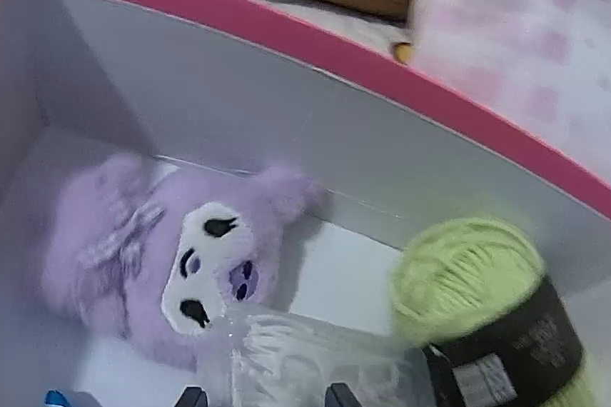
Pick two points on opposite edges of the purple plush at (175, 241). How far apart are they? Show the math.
True size ≈ 8.7 cm
Opposite edges: (64, 187), (273, 289)
Size in pixels = √((273 − 64)² + (289 − 187)²) = 233 px
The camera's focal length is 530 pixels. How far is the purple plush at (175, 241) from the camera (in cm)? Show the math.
Depth = focal length × true size / size in pixels = 530 × 8.7 / 233 = 19.8 cm
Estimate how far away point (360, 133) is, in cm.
18.6
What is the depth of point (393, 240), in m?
0.25
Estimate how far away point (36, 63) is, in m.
0.18
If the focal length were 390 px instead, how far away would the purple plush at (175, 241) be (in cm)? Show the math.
Depth = focal length × true size / size in pixels = 390 × 8.7 / 233 = 14.6 cm
